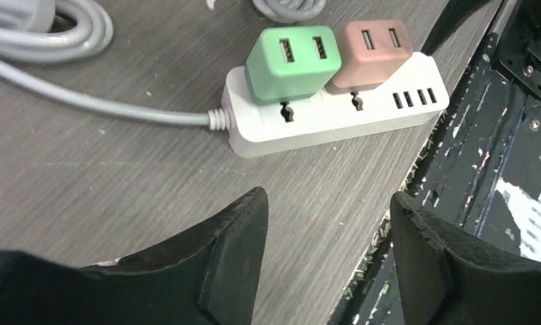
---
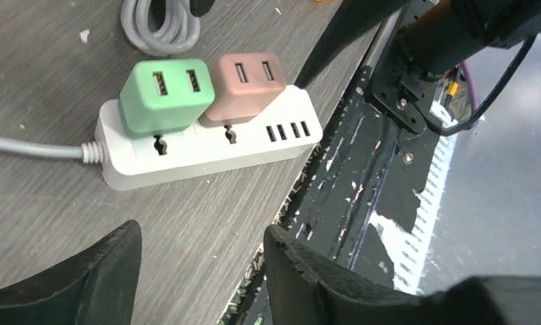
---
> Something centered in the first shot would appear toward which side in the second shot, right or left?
left
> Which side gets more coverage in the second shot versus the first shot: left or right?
right
